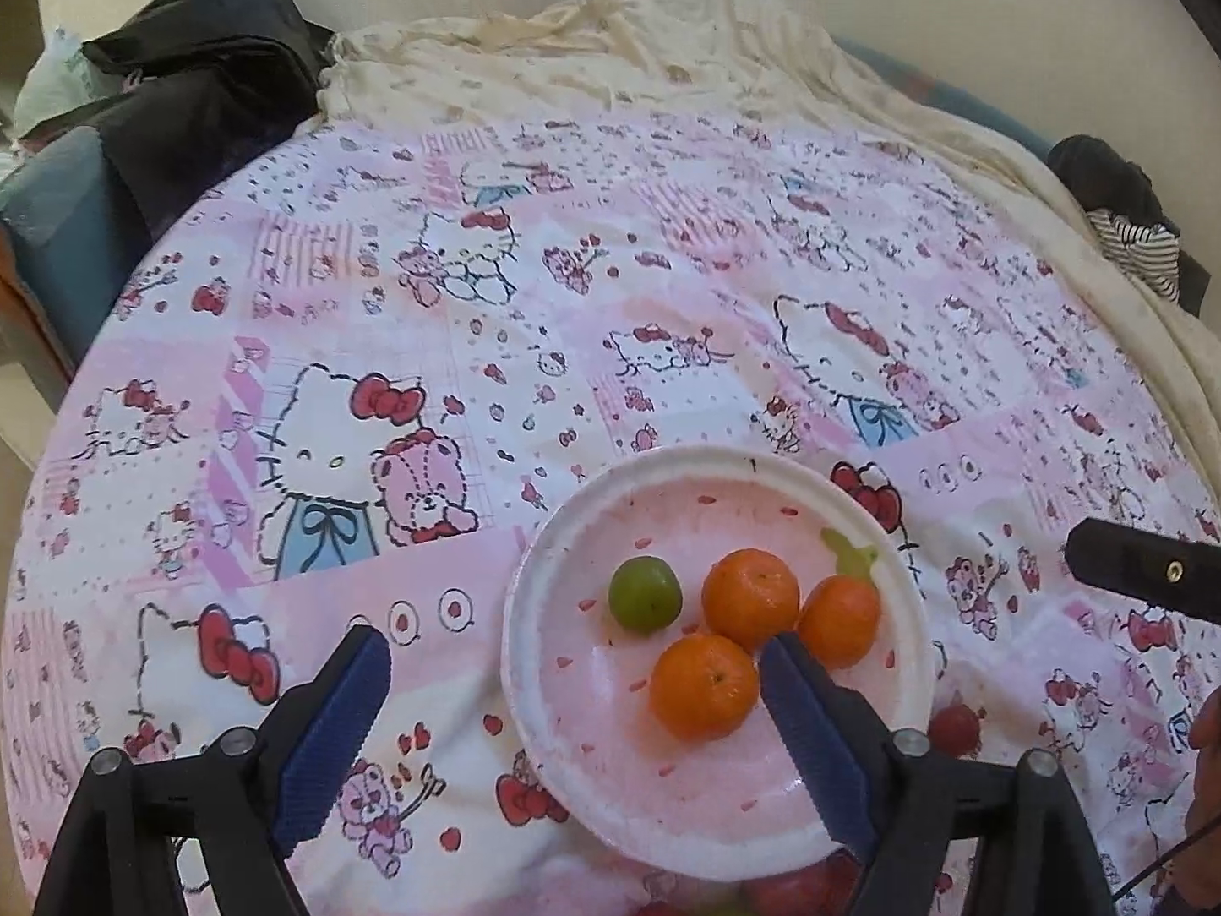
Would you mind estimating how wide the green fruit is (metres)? 0.031 m.
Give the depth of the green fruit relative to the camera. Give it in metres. 0.210 m.
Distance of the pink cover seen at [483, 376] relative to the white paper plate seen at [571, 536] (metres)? 0.113 m.
